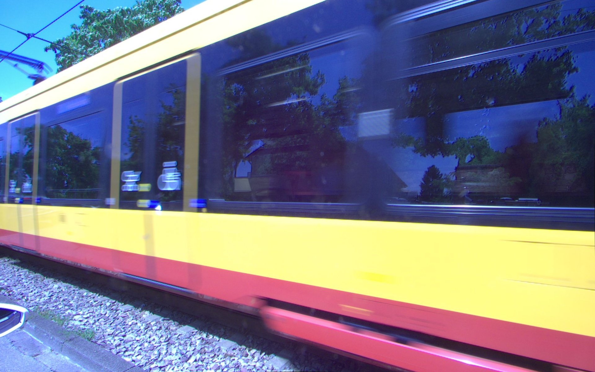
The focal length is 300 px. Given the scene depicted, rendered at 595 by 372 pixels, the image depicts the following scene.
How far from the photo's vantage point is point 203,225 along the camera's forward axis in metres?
2.97

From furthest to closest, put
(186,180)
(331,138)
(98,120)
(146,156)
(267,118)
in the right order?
(267,118) → (146,156) → (98,120) → (186,180) → (331,138)

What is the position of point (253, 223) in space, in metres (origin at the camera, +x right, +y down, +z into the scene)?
(-0.38, 0.26, 2.60)

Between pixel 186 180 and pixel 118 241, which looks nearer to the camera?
pixel 186 180

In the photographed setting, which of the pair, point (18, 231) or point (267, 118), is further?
point (18, 231)

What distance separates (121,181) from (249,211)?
2.10 m

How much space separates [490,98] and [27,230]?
7717mm

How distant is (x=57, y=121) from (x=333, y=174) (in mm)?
5019

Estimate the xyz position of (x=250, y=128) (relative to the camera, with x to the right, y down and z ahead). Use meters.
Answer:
(-0.90, -1.16, 5.79)

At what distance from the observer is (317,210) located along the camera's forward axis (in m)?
2.24

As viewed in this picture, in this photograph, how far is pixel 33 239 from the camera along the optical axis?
215 inches

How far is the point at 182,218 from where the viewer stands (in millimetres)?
3124

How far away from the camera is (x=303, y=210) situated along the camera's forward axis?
2.36m

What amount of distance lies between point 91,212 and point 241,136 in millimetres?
2830

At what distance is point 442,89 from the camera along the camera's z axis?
1903 millimetres

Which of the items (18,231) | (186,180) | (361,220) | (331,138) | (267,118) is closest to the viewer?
(361,220)

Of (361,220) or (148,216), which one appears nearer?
(361,220)

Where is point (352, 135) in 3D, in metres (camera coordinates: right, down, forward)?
(0.40, -0.39, 2.21)

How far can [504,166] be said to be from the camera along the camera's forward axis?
1.70 meters

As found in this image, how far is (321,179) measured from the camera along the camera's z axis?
218cm

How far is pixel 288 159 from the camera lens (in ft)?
17.7

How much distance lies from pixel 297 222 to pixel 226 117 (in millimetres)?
2217

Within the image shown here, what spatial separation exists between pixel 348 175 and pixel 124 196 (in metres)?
2.91
